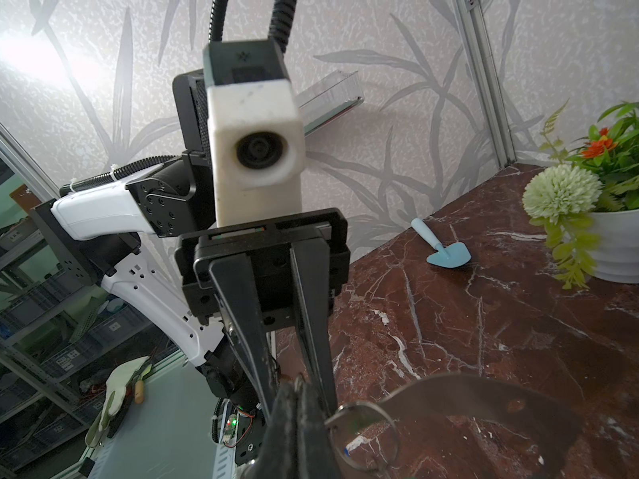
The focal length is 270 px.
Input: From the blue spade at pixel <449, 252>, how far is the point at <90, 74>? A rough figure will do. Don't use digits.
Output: eight hundred thirty-eight millimetres
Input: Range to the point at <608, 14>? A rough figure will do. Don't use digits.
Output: four hundred sixty-nine millimetres
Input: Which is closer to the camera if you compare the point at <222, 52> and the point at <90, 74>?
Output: the point at <222, 52>
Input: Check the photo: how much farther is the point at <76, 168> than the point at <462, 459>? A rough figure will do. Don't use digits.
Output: two hundred eighty-two millimetres
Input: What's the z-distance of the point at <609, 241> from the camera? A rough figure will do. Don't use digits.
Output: three hundred forty-one millimetres
